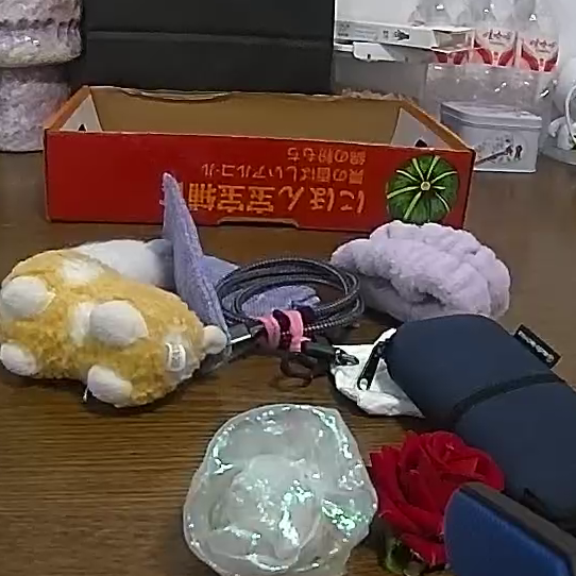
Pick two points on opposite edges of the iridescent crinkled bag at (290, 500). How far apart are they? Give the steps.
Physical span ≈ 5.6 cm
Opposite edges: (202, 458), (365, 536)
Span in pixels = √((365 − 202)² + (536 − 458)²) = 181 px
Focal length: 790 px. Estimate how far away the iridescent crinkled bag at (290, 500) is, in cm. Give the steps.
Depth = focal length × physical span / span in pixels = 790 × 5.6 / 181 = 24.4 cm
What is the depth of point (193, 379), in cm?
38.7
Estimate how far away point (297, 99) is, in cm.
77.7
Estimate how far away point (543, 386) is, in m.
0.322
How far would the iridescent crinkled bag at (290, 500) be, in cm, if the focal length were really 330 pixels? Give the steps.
Depth = focal length × physical span / span in pixels = 330 × 5.6 / 181 = 10.2 cm
